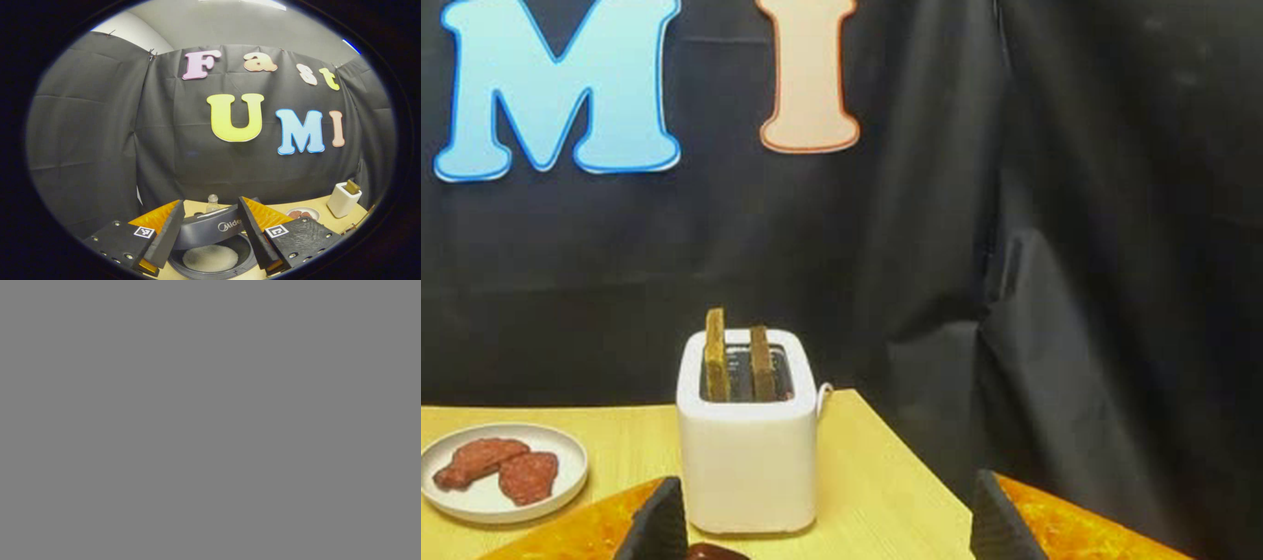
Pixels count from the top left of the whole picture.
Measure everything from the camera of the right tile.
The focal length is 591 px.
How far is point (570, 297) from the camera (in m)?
0.799
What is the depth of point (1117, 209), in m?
0.771
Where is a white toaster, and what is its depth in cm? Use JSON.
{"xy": [750, 448], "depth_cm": 46.7}
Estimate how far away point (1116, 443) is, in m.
0.751
